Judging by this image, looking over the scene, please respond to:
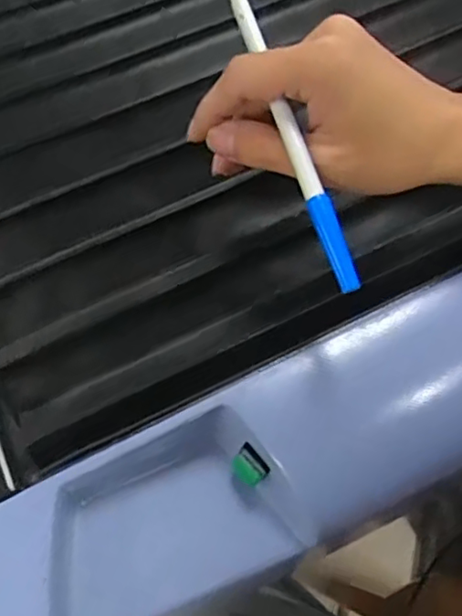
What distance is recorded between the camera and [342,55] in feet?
0.923

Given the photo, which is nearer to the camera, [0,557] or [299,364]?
[0,557]

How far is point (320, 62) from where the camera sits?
0.280 m

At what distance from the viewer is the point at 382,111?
0.289 m

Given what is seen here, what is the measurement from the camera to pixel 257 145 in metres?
0.315

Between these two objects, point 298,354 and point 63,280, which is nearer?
point 298,354

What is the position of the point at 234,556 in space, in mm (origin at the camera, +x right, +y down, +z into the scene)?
(2, 131, 330)

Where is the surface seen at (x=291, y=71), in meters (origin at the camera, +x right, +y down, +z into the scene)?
(0.028, -0.108, 0.289)

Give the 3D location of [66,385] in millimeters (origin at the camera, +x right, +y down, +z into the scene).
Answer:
(-93, 44, 359)

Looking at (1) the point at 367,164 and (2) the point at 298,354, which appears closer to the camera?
(1) the point at 367,164

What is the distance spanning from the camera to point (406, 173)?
31.0 centimetres

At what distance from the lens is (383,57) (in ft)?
0.986

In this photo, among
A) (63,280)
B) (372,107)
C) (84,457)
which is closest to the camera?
(372,107)

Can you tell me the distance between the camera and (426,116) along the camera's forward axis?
29.6 centimetres

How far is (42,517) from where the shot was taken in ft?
1.000

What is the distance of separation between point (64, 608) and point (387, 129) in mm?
277

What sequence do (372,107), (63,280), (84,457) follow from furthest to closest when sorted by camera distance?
(63,280) > (84,457) > (372,107)

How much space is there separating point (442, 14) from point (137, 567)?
43.8 centimetres

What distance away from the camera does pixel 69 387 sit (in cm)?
35.9

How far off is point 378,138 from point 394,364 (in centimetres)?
12.8

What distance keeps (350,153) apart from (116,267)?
159 millimetres

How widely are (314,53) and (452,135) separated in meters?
0.078

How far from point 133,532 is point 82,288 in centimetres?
14.3
